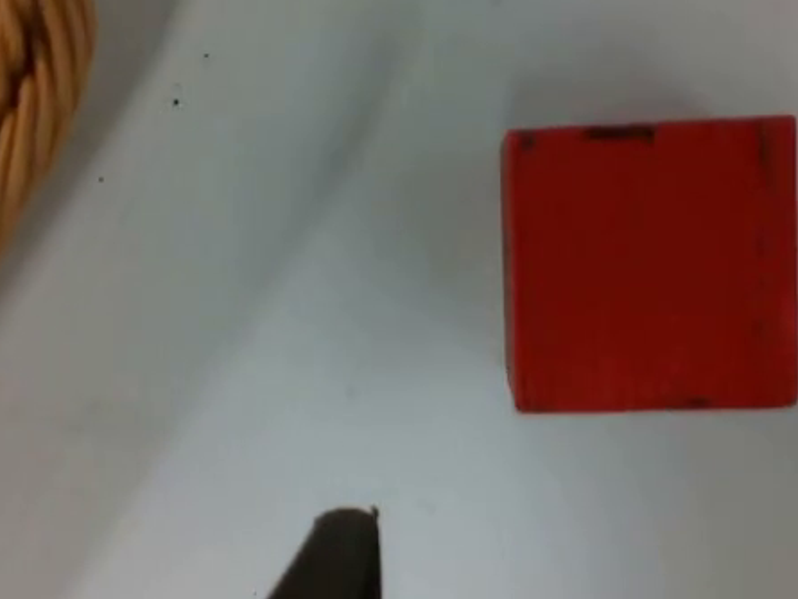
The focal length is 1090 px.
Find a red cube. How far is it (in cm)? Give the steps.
Position in the image: (653, 253)
Opposite edges: (506, 268), (796, 261)
Size in pixels = √((796 - 506)² + (268 - 261)²) = 290 px
Real size ≈ 5.0 cm
Depth = focal length × real size / size in pixels = 1090 × 5.0 / 290 = 18.8 cm
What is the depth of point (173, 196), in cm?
24.3
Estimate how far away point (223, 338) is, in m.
0.24
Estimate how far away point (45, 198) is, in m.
0.24
